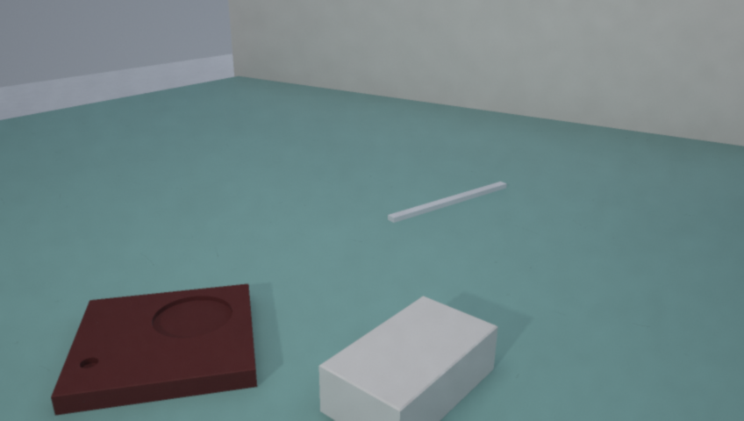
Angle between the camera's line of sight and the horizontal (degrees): 22
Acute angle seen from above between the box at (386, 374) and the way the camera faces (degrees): 40
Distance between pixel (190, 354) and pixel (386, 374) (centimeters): 11.5
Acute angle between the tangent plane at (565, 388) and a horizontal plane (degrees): 0
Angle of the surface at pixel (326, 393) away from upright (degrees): 0
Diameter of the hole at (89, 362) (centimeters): 0.9
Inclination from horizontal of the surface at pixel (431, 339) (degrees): 0
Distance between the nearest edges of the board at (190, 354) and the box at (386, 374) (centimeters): 4.0
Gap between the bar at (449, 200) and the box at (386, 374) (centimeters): 17.6
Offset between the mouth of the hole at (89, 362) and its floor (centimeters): 0.4
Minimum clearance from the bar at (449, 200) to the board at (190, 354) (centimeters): 16.7
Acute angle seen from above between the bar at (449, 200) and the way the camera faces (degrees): 52
